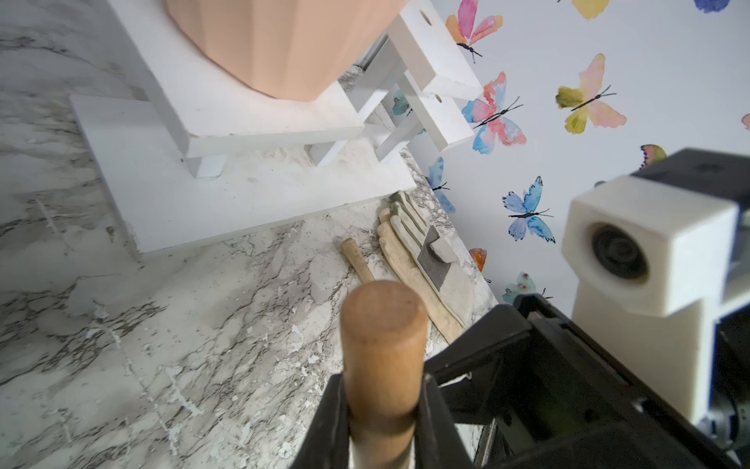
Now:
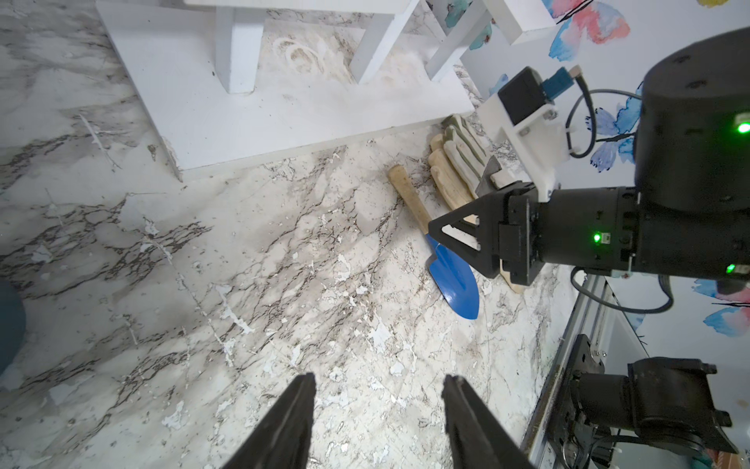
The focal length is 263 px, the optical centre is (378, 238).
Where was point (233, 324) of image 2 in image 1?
[181, 407]
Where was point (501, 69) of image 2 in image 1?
[437, 153]
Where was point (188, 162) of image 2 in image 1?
[149, 245]
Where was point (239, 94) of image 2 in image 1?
[205, 178]
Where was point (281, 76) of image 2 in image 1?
[247, 161]
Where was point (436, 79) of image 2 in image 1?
[385, 161]
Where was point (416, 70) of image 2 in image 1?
[368, 153]
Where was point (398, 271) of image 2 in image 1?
hidden
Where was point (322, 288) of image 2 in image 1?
[275, 361]
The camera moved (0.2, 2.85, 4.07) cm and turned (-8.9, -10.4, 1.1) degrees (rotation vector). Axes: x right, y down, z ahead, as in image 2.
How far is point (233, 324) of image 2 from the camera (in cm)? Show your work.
Match in image 1: (181, 407)
Lens distortion: small, but non-square pixels can throw off triangulation
Depth ~ 20.7 cm
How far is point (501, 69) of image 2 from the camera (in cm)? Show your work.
Match in image 1: (437, 153)
Lens distortion: small, but non-square pixels can throw off triangulation
Depth ~ 58.8 cm
